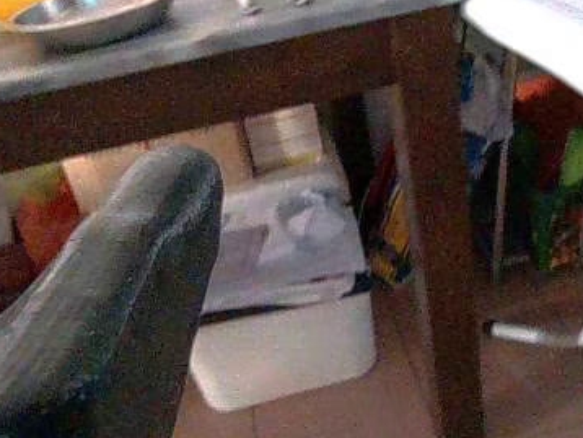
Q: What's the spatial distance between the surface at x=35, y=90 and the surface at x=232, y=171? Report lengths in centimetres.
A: ~62.1 cm
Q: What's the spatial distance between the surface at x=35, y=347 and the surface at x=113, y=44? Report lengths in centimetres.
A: ~57.7 cm
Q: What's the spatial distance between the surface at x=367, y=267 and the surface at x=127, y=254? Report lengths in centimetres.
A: ~95.9 cm
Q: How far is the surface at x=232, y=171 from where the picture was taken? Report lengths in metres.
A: 1.189 m.
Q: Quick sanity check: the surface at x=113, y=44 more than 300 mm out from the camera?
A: Yep
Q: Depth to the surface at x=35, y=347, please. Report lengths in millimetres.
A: 65 mm, roughly.
